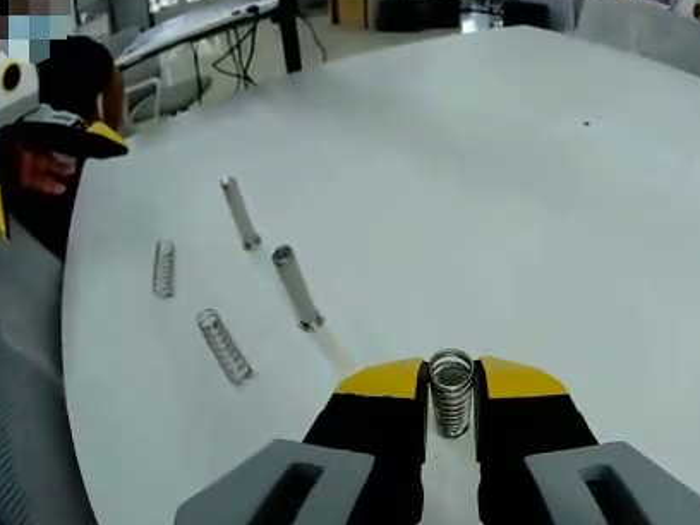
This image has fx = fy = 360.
I want to know how far the surface at (501,40) is from the camera. (Unit: centimeters) Digits only. Answer: 69.9
In terms of distance from the camera, by what margin does the surface at (208,299) exceed the surface at (172,395), in centimeters? Digits only. Answer: 5.1
Depth reading at the white tabletop at (611,193), in centimeters? Digits only. Answer: 25.2
Which is further into the scene, the surface at (263,86) or the surface at (419,35)? Answer: surface at (419,35)
Can you tell how far the surface at (536,337) is from the camera, in centimeters? Digits only. Answer: 18.0
how far away is the surface at (227,155) from the camera in this shot
(Unit: centimeters) Digits only. Answer: 39.8
Estimate how far the surface at (172,395) lies from the white tabletop at (611,193) in the physical scene. (Unit: centimeters) Digits only. Answer: 36.6
